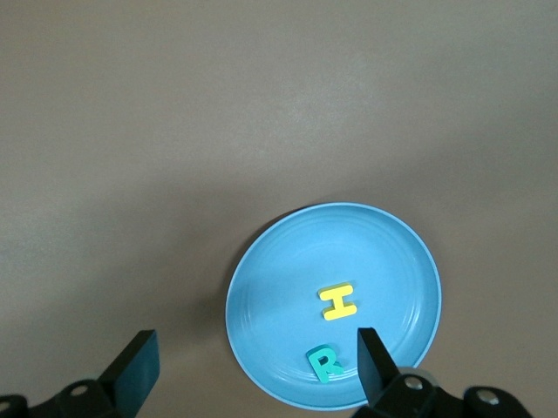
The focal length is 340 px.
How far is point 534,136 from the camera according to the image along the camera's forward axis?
32.5 cm

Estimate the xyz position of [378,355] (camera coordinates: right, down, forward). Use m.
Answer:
(0.036, 0.053, 0.123)

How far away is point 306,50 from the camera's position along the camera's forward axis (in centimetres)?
29.2

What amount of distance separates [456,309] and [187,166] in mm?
299

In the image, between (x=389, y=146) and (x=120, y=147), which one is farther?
(x=389, y=146)

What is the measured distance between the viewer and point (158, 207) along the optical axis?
29.6 centimetres

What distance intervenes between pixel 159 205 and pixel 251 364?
16.6cm

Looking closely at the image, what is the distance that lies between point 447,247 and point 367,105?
0.525 ft

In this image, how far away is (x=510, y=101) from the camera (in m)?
0.32

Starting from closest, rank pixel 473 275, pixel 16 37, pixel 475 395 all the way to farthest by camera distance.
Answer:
pixel 475 395
pixel 16 37
pixel 473 275

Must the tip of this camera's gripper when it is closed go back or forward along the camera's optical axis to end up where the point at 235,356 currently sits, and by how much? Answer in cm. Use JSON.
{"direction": "forward", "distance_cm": 13.2}

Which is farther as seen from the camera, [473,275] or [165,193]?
[473,275]

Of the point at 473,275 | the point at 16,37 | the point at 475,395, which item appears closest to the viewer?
the point at 475,395

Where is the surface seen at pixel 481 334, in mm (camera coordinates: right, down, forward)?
(210, 130, 349)

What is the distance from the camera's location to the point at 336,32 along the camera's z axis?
29.3 centimetres

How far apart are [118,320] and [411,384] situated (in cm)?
28.1

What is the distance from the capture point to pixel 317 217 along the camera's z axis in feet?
0.98

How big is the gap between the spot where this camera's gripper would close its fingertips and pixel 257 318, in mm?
155

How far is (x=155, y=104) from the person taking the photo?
0.28 meters

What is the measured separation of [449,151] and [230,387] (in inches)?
12.23

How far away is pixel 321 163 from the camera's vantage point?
30.7 cm

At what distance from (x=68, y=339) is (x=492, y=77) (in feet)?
1.51

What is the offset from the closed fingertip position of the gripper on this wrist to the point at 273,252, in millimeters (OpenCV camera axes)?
(4, -21, 140)

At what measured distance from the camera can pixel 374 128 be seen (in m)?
0.31

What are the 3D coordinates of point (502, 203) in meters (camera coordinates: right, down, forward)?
(0.220, -0.007, 0.331)

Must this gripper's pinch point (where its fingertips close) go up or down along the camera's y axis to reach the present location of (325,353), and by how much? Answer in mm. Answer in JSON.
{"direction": "down", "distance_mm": 76}
